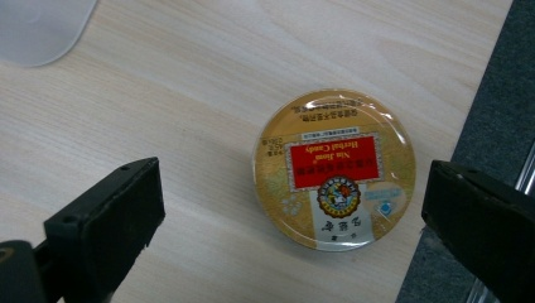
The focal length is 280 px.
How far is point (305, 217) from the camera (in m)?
0.12
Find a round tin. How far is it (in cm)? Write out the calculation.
Position in the image: (335, 166)
Opposite edges: (254, 170), (414, 170)
Size in pixels = 414 - 254 = 160 px
Actual size ~ 6.8 cm
Distance from the camera = focal length * actual size / size in pixels = 280 * 6.8 / 160 = 11.9 cm
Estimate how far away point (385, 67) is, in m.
0.14
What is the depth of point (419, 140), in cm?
14.0
